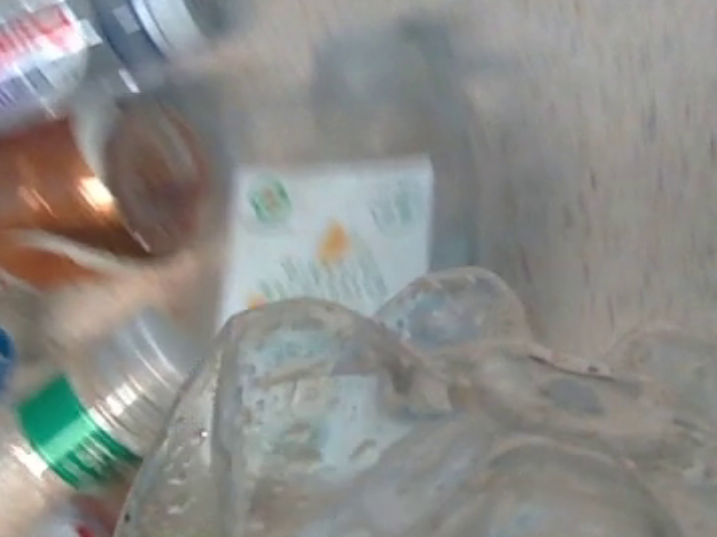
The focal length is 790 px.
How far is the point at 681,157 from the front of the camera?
0.255 m

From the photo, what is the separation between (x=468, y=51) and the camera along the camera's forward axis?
29.5 centimetres

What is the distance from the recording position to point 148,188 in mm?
261

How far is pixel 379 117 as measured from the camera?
0.297 m

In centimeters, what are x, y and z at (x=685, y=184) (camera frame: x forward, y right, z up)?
(25.2, 10.9, 2.8)

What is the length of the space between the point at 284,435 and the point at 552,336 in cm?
18.8

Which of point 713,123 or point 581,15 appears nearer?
point 713,123

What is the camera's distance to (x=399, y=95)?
29.7cm

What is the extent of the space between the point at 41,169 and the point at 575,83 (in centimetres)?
17.9

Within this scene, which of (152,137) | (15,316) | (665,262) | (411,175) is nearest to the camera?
(411,175)

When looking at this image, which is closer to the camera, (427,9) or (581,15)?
(581,15)

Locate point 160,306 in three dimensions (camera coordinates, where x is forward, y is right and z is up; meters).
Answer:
(0.298, -0.072, -0.014)

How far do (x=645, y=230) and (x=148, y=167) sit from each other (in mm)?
163

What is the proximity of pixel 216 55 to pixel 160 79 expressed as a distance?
0.026 m

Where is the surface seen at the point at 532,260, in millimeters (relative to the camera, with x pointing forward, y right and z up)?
(260, 59, 3)

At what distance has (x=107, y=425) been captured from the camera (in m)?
0.237

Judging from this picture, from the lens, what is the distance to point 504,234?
10.48 inches

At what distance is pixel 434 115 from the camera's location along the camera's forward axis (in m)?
0.290

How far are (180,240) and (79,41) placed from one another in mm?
81

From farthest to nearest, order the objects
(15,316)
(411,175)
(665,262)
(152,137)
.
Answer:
(15,316) → (152,137) → (665,262) → (411,175)

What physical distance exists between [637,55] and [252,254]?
0.506 ft

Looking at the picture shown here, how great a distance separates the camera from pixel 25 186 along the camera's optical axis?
9.98 inches

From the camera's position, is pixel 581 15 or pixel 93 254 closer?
pixel 93 254
